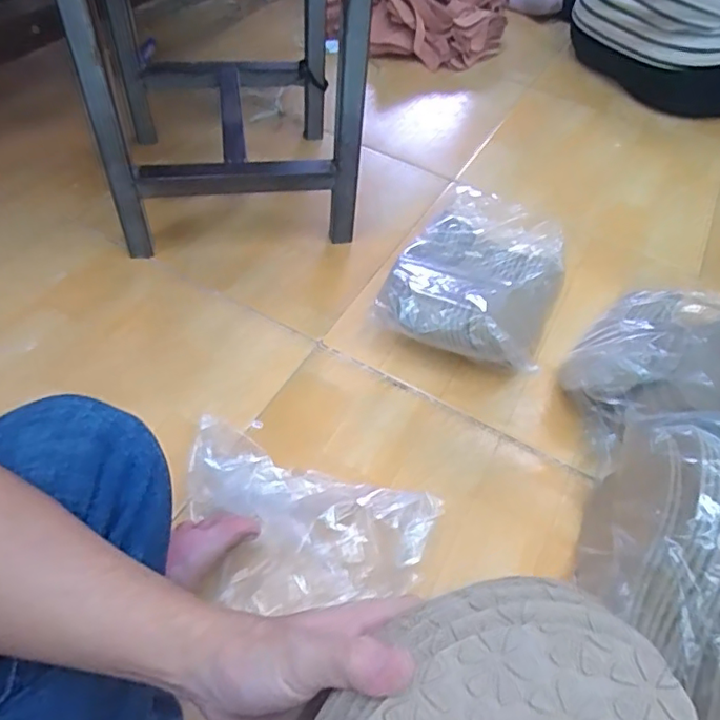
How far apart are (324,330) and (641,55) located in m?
0.883

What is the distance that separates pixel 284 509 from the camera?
569mm

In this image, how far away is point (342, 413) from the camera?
666 mm

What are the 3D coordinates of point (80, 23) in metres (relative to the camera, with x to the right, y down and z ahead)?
(-0.262, -0.315, 0.546)

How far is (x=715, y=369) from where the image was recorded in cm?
62.7

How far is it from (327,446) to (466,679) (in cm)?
37.9

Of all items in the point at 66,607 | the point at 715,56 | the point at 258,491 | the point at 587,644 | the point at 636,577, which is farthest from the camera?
the point at 715,56

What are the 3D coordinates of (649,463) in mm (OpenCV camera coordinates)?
(251, 88, 520)

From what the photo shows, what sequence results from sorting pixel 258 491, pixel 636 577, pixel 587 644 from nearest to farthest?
pixel 587 644 < pixel 636 577 < pixel 258 491

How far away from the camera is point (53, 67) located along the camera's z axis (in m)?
1.060

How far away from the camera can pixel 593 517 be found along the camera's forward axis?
0.589 metres

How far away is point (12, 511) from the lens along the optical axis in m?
0.306

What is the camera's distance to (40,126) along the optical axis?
3.271ft

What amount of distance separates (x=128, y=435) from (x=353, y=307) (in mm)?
394

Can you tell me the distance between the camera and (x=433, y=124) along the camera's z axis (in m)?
1.058

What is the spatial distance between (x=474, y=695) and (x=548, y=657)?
0.036m

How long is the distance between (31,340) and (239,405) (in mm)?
261

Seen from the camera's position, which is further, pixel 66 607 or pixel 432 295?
pixel 432 295

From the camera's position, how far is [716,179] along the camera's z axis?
986 millimetres

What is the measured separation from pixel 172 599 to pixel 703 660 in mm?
367

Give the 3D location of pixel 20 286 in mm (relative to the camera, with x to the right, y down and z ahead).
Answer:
(-421, -94, 760)

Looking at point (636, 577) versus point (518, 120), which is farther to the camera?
point (518, 120)

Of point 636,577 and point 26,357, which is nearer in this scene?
point 636,577
